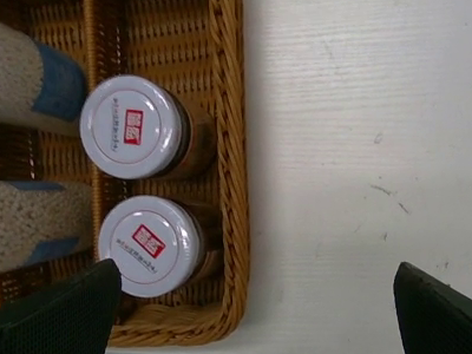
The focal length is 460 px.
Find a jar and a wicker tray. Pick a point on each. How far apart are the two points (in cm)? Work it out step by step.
Jar: at (139, 133), depth: about 27.4 cm
Wicker tray: at (152, 13), depth: about 36.8 cm
Difference in the image plane: about 11.6 cm
Depth difference = 36.8 - 27.4 = 9.4 cm
Straight-line distance = sqrt(difference in the image plane^2 + depth difference^2) = sqrt(11.6^2 + 9.4^2) = 14.9 cm
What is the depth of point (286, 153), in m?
0.37
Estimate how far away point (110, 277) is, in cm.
14.3
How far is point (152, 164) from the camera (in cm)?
27.5
